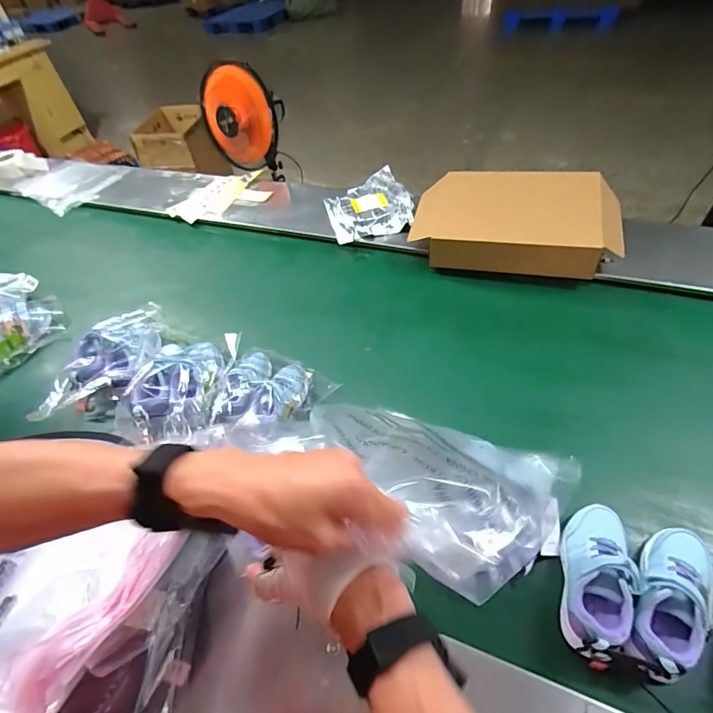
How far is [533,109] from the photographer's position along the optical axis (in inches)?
84.97

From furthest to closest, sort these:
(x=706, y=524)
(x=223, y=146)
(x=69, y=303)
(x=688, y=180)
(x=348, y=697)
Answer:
(x=688, y=180)
(x=223, y=146)
(x=69, y=303)
(x=706, y=524)
(x=348, y=697)

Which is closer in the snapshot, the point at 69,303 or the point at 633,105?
the point at 69,303

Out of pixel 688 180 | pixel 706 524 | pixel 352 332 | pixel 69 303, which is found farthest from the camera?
pixel 688 180

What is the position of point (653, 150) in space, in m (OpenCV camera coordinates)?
(1.305, -0.906, 1.794)

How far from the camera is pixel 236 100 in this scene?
4.067 feet

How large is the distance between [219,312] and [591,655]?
3.116 ft

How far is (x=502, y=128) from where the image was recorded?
224.7cm

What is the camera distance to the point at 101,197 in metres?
1.346

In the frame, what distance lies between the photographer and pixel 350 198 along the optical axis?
108.4cm

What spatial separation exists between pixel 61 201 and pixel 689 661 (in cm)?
184.2

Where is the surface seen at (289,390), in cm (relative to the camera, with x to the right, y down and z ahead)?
(-12.3, 6.2, 74.8)

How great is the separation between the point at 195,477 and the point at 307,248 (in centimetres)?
88.6

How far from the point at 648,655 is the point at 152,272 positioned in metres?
1.290

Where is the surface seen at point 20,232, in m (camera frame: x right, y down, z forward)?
(-1.152, -0.426, 1.402)

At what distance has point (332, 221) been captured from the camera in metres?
1.055

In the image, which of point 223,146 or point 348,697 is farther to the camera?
point 223,146

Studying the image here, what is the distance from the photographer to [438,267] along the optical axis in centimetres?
93.8

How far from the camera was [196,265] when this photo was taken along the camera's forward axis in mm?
1130

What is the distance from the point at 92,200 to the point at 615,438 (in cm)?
160.2

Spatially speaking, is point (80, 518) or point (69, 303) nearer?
point (80, 518)

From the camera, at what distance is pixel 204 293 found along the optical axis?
42.33 inches

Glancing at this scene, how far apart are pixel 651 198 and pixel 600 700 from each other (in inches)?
80.29
